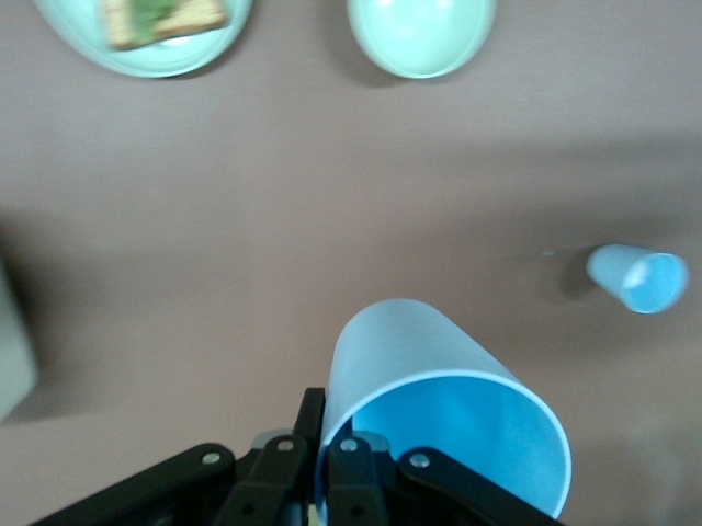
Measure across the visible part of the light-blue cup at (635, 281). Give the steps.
Actual size ≈ 7.7 cm
Endpoints: (630, 308), (642, 248)
Size in pixels = √((642 - 630)² + (308 - 248)²) = 61 px
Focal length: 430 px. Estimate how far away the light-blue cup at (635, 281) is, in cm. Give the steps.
Depth = focal length · actual size / size in pixels = 430 · 7.7 / 61 = 54.3 cm
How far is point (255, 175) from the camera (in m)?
0.487
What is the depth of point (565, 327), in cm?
60.4
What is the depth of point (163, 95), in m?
0.449
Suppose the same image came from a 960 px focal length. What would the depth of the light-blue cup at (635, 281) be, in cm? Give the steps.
Depth = focal length · actual size / size in pixels = 960 · 7.7 / 61 = 121.2 cm
